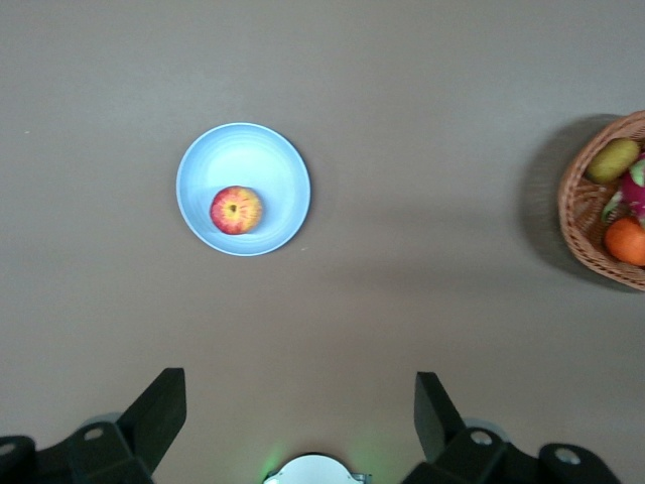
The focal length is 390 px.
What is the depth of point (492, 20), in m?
0.557
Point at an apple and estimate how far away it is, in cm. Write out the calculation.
Pixel: (236, 209)
Endpoints: (210, 210), (262, 210)
Span in the image = 262 - 210 = 52 px
True span: about 7.4 cm
Distance from the camera = focal length * true span / span in the image = 390 * 7.4 / 52 = 55.5 cm
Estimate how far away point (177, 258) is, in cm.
63.3
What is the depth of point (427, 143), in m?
0.596
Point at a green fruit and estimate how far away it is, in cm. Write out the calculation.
Pixel: (621, 151)
Endpoints: (601, 149), (624, 172)
Span in the image = sqrt((624 - 601)^2 + (172 - 149)^2) = 33 px
True span: about 4.4 cm
Distance from the camera = focal length * true span / span in the image = 390 * 4.4 / 33 = 52.0 cm
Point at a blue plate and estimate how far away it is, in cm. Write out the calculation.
Pixel: (236, 153)
Endpoints: (176, 189), (309, 189)
Span in the image = 309 - 176 = 133 px
True span: about 20.0 cm
Distance from the camera = focal length * true span / span in the image = 390 * 20.0 / 133 = 58.6 cm
